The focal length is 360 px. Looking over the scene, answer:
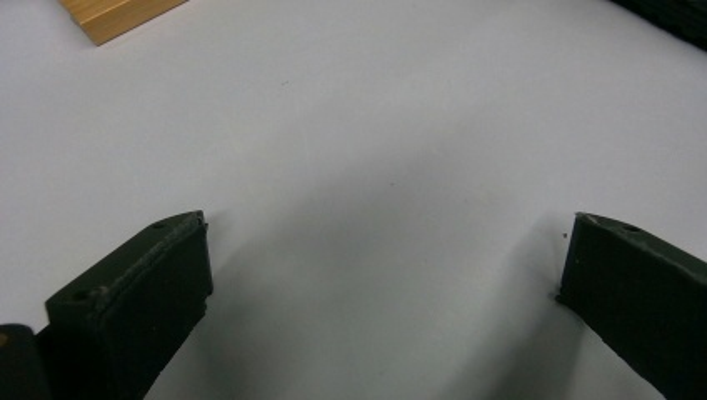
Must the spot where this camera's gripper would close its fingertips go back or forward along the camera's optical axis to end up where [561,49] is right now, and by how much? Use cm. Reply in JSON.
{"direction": "forward", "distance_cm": 2.5}

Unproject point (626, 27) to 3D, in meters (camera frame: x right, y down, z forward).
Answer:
(0.110, -0.069, 0.143)

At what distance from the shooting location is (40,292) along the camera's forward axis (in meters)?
0.10

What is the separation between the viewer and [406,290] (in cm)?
9.8

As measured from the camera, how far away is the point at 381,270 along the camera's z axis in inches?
3.93

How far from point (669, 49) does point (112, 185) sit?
20.5 centimetres

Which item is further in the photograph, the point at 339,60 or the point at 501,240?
the point at 339,60

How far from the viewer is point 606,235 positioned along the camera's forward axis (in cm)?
7.2

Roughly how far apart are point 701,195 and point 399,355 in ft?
0.35

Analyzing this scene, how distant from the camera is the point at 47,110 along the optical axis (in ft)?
0.41

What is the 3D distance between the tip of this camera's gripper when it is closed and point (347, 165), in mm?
21

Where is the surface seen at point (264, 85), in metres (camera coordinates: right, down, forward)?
(-0.031, -0.041, 0.130)

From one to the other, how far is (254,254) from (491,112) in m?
0.09

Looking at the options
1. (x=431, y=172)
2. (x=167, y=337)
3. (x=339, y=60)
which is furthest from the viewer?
(x=339, y=60)

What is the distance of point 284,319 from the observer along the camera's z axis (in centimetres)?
9.5

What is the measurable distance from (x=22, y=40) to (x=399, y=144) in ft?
0.50

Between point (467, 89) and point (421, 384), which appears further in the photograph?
point (467, 89)

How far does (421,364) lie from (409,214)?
0.134 feet

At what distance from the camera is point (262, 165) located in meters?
0.12

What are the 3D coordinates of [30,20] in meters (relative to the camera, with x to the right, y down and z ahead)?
(-0.129, -0.072, 0.144)

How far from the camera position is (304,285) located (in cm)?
9.8

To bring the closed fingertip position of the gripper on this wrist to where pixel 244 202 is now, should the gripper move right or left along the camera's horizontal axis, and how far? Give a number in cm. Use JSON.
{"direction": "left", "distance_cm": 4.3}

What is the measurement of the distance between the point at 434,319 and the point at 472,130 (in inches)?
2.49

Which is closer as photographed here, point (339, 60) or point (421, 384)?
point (421, 384)

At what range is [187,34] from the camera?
14.2 centimetres

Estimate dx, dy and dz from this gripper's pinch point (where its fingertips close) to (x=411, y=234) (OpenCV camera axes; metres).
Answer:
(0.006, 0.003, -0.008)

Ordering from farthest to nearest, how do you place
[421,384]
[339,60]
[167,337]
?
[339,60] → [421,384] → [167,337]
